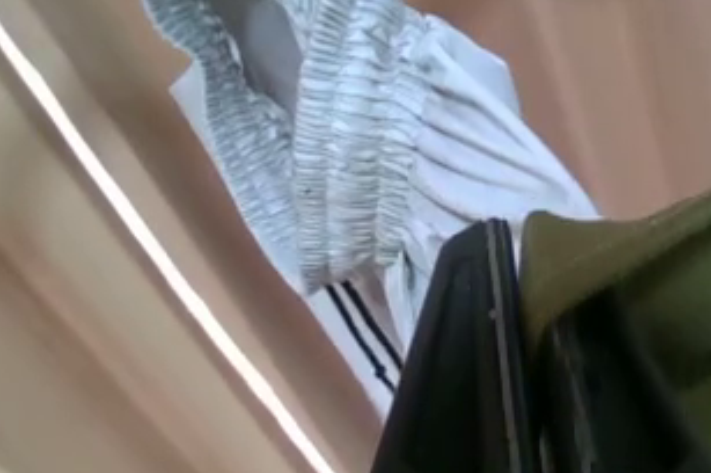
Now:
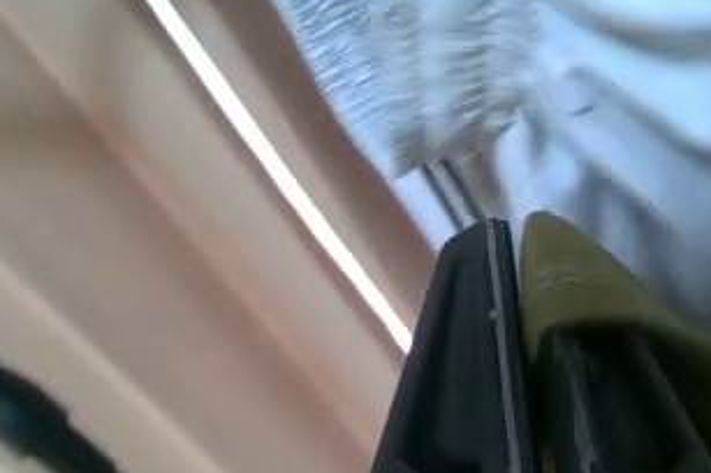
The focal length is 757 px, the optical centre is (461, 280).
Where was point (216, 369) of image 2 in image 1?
[113, 468]
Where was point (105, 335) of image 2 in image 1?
[1, 441]
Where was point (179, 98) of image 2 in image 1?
[87, 217]
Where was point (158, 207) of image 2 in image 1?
[62, 315]
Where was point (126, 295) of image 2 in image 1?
[24, 401]
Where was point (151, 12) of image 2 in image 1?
[65, 143]
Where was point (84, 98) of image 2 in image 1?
out of view
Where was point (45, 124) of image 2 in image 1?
out of view
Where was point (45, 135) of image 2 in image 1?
out of view
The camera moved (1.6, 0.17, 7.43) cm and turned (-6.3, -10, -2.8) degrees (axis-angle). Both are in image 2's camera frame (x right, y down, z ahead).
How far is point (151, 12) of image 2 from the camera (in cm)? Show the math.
In image 1: (65, 143)
Lens distortion: small
Without the rotation = (65, 143) rotated by (6.3, 10, 2.8) degrees = (221, 52)
Parallax in x = 221 - 151 = 70 px
Pixels from centre = 221 - 461 = -240 px
Depth = (focal length * move right - pixels from centre * move ahead) / parallax = (757 * 1.6 - (-240) * 7.43) / 70 = (1211.2 - (-1783.2)) / 70 = 2994.4 / 70 = 42.8 cm
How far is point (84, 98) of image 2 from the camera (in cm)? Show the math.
In image 1: out of view, so can't triangulate
Estimated depth ~ 46.0 cm
